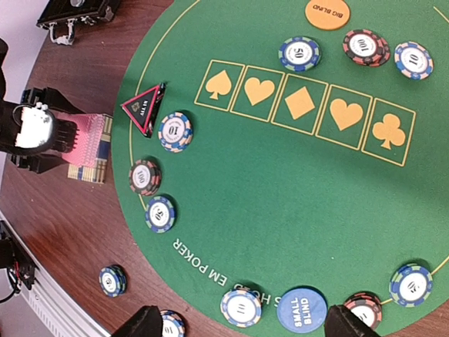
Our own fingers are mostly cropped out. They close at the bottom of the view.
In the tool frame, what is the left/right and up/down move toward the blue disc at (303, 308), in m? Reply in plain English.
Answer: Aligning the claw with the blue disc at (303, 308) in the gripper's frame takes 0.058 metres to the right and 0.112 metres down.
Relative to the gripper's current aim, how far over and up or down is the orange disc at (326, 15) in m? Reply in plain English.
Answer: Just 0.092 metres to the right and 0.161 metres up.
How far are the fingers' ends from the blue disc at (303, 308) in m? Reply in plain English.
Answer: roughly 0.158 metres
